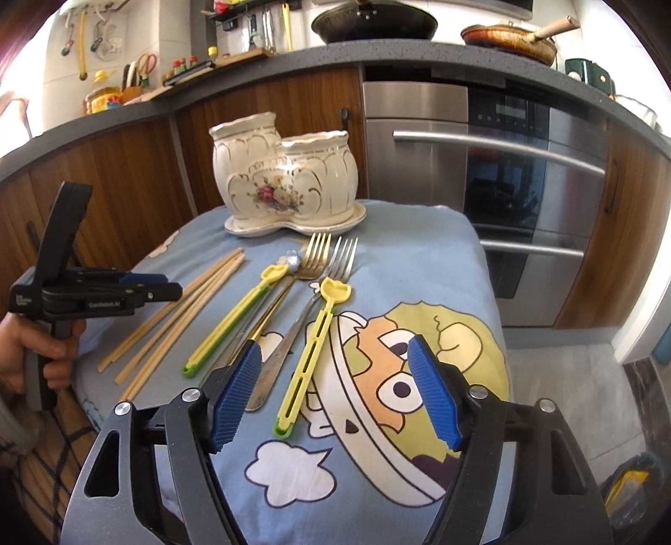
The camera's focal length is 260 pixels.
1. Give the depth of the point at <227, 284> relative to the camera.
The depth is 24.2 cm.
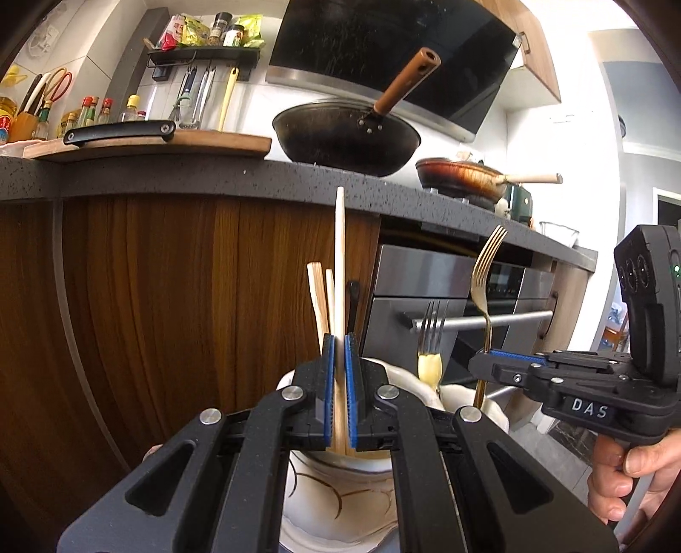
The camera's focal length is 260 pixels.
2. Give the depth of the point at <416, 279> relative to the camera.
The depth is 39.7 cm.
